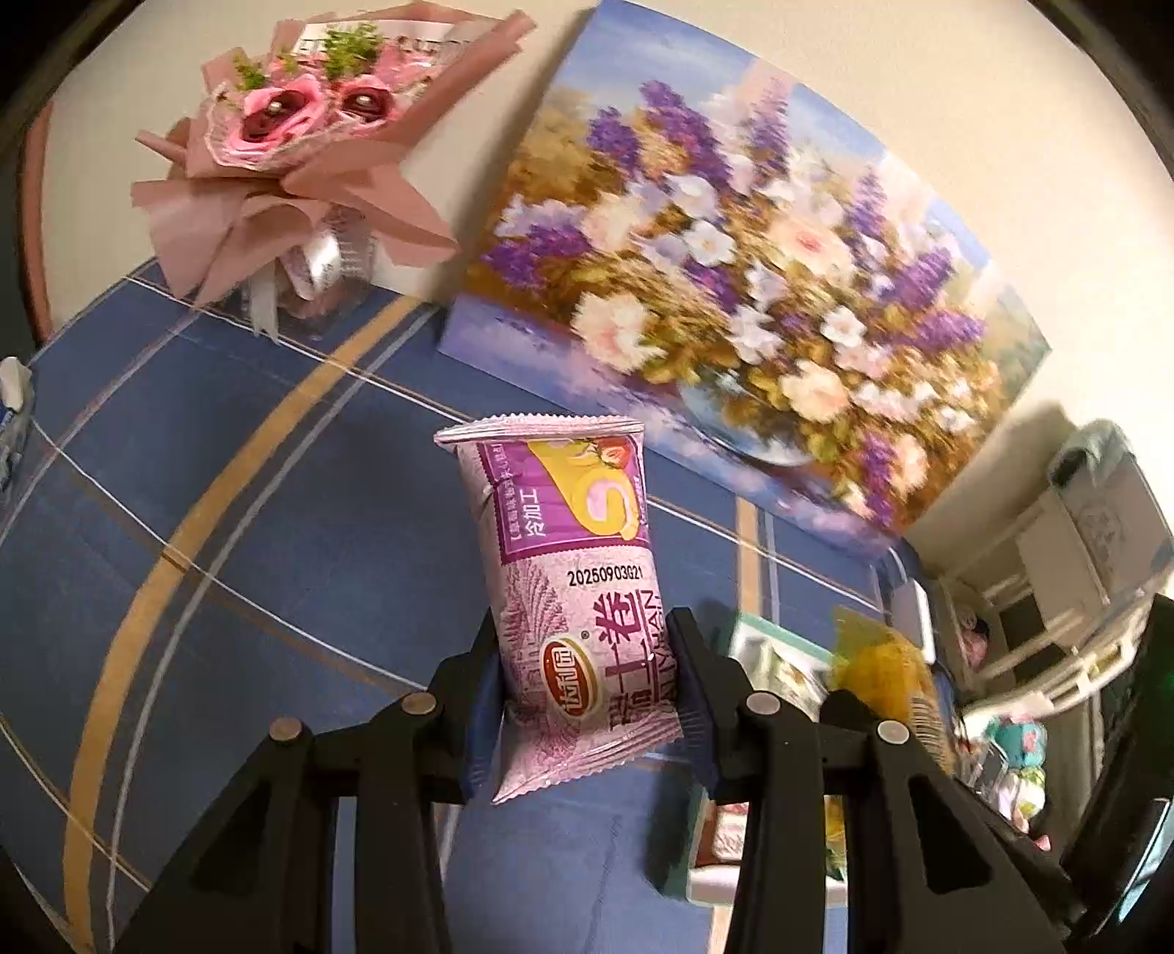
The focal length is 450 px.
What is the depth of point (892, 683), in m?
0.132
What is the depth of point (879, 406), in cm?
39.0
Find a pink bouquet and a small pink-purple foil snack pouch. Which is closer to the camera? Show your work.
Pink bouquet: at (279, 190), depth ≈ 20.8 cm
Small pink-purple foil snack pouch: at (556, 488), depth ≈ 10.9 cm
Comparison: 10.9 < 20.8
Closer: small pink-purple foil snack pouch
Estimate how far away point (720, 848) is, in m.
0.222
